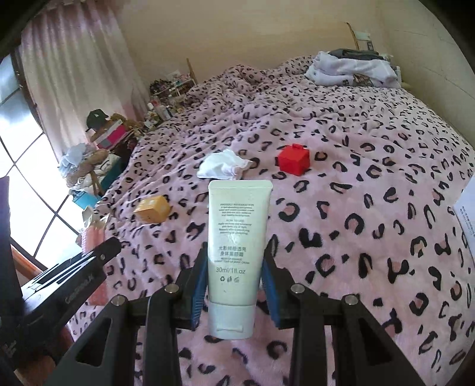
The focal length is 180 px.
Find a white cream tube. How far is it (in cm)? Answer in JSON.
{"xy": [238, 204], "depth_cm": 11.3}
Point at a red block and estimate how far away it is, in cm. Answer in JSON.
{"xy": [294, 158], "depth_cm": 32.8}
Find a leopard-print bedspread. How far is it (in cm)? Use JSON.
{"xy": [368, 223], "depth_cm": 21.5}
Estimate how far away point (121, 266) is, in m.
0.354
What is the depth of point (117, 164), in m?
1.025
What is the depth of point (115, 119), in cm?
111.7
